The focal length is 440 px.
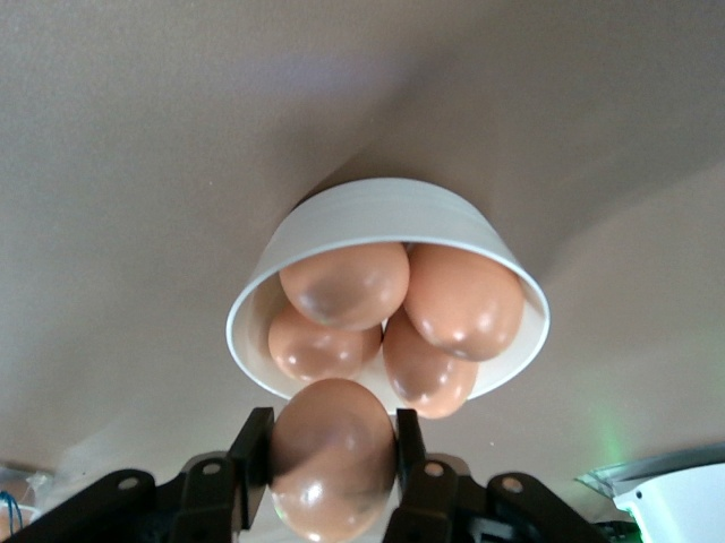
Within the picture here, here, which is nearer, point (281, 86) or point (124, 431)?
point (281, 86)

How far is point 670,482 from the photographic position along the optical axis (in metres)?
0.417

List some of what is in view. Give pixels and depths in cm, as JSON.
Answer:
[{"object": "egg", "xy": [332, 455], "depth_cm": 12.7}]

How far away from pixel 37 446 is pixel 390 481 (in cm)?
36.9

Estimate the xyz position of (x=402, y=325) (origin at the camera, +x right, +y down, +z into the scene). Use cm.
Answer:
(1.5, 2.1, 17.7)

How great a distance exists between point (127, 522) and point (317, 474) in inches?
1.92

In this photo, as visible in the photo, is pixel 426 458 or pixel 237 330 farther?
pixel 237 330

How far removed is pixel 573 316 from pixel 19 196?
0.846ft

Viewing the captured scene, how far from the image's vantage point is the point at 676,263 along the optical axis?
7.99 inches

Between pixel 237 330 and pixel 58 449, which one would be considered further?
pixel 58 449

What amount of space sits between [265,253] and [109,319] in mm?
130

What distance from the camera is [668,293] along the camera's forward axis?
220 millimetres

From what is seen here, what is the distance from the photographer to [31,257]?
191mm

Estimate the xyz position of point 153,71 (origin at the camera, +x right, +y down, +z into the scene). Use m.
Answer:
(-0.064, -0.061, 0.131)

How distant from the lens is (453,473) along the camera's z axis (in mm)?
114

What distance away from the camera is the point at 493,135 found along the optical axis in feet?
0.492

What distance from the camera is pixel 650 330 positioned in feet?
0.810

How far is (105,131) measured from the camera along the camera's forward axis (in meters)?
0.146
